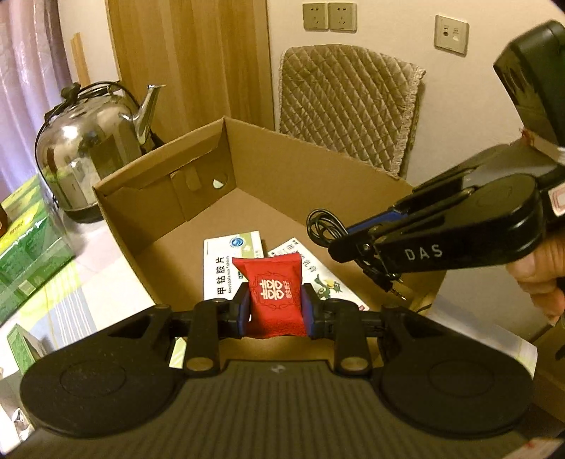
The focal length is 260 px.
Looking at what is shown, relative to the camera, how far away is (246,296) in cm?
13.1

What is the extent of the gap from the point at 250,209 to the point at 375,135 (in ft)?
1.396

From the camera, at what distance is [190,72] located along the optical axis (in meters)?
0.579

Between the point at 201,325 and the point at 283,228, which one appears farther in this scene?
the point at 283,228

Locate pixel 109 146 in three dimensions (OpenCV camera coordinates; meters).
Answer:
(-0.299, -0.139, 0.381)

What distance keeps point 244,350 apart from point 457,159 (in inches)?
27.10

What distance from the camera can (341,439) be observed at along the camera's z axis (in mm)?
37

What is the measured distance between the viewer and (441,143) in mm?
588

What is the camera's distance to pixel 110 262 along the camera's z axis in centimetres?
33.8

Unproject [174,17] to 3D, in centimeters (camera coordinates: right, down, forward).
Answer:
(-25.4, -50.4, 45.5)

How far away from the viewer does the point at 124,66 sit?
0.437 meters

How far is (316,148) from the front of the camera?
275 millimetres

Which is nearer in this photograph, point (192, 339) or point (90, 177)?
point (192, 339)

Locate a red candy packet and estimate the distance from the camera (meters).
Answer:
(274,294), 0.144 meters

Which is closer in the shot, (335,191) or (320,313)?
(320,313)

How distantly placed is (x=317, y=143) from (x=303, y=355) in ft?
2.144

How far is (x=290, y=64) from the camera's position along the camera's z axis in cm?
67.4

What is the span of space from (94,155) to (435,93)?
0.765 m

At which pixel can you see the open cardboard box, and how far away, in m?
[317,176], 0.297 m
